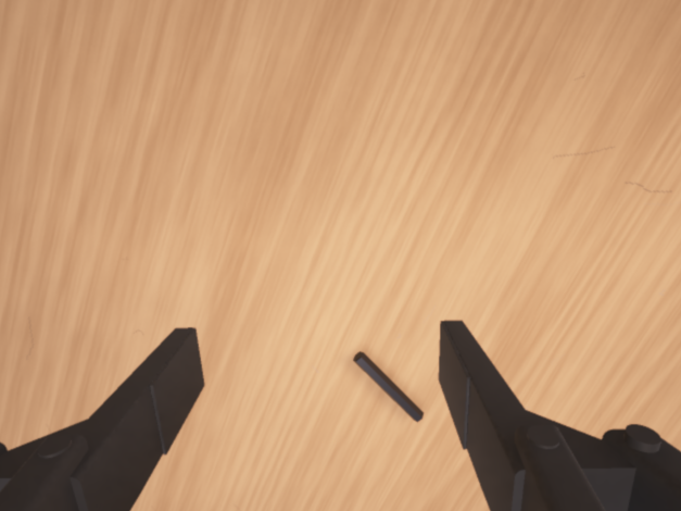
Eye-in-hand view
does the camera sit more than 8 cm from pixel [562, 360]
yes
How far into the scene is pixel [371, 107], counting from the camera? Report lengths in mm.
164 mm
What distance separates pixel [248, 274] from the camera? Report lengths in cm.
18.3 cm
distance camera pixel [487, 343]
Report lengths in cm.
19.7 cm
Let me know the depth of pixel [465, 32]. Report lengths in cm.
15.8 cm
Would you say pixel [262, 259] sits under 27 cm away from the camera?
yes
